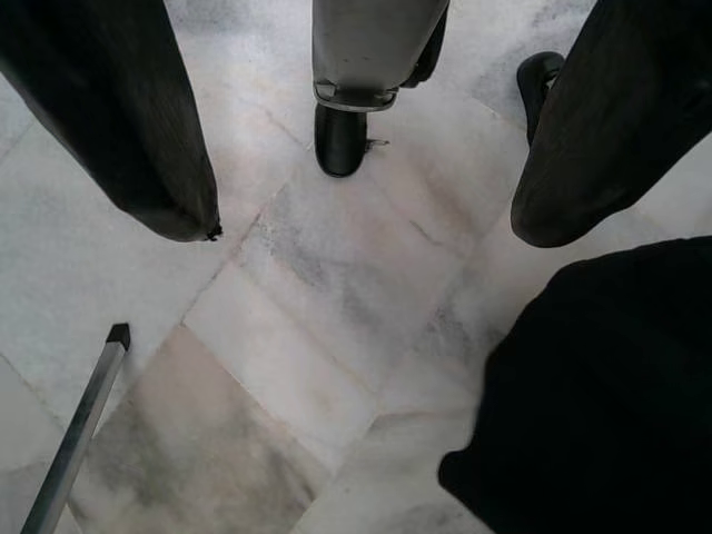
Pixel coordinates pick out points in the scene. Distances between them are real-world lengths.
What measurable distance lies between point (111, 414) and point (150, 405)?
55 mm

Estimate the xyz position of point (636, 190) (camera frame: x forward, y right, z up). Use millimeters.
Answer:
(73, 47, 14)

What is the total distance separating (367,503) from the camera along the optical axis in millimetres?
629

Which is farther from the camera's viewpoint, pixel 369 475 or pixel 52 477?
pixel 369 475

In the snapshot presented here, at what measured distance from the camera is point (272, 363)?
2.001 ft

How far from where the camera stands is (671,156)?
0.219 ft

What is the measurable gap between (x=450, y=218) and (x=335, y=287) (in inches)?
7.15

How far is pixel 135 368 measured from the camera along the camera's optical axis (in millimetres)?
600

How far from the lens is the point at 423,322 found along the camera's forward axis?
24.14 inches

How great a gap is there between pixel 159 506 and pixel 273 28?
67.2 centimetres

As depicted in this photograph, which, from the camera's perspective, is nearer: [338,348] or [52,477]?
[52,477]

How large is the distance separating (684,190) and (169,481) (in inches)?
32.41

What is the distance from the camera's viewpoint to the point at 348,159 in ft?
1.889

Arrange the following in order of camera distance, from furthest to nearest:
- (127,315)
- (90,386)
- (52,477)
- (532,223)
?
(127,315)
(90,386)
(52,477)
(532,223)

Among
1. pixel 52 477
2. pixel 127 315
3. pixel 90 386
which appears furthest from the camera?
pixel 127 315

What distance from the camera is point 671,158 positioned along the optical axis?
6.7 centimetres

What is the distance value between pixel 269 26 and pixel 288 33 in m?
0.026

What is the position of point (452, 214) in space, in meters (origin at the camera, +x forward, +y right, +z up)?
(0.601, 0.132, 0.082)

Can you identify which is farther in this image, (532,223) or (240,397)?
(240,397)

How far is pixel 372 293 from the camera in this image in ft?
1.993

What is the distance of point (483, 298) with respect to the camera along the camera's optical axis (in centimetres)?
61.3

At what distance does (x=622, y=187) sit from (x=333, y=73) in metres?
0.255

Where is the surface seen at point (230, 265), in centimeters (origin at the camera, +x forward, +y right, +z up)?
(59.6, -16.6, 1.2)
